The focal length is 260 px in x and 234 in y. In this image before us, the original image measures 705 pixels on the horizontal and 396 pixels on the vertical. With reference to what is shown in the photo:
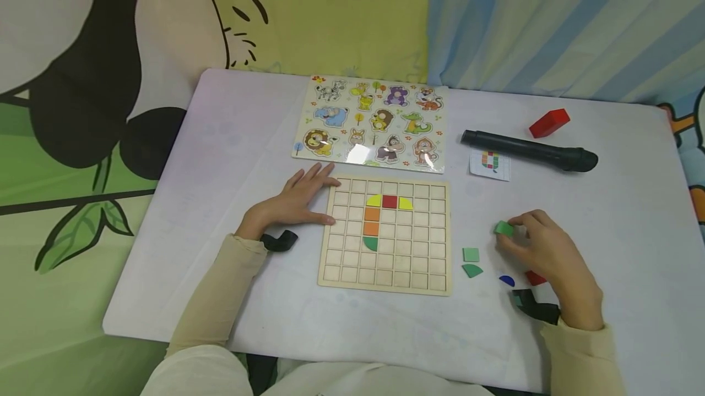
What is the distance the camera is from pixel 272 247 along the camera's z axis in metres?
0.42

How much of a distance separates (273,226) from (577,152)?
0.55 m

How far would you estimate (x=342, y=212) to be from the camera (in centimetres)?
46.6

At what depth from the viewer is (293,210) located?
409mm

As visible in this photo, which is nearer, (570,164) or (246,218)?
(246,218)

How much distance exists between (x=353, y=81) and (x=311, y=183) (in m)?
0.28

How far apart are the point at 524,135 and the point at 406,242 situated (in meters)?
0.35

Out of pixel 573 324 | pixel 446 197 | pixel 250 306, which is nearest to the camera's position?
pixel 573 324

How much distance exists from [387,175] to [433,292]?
9.41 inches

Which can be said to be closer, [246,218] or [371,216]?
[246,218]

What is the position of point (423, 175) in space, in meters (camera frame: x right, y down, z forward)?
(0.130, -0.049, 0.487)

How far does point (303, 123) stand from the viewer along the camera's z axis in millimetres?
524

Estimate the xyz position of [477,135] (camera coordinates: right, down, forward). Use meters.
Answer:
(0.232, -0.133, 0.489)

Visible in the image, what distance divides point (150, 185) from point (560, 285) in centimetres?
68.7

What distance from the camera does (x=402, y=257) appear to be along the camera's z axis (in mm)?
439

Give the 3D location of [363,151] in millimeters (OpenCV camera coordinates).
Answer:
(15, -102, 502)

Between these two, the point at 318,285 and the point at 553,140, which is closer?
the point at 318,285

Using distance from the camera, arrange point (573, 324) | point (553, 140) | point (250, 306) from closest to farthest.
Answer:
point (573, 324)
point (250, 306)
point (553, 140)

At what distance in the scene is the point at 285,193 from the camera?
43.7 centimetres

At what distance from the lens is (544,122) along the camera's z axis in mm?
489

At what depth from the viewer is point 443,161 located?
0.50 m

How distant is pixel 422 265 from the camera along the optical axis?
43.4cm

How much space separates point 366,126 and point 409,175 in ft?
0.47
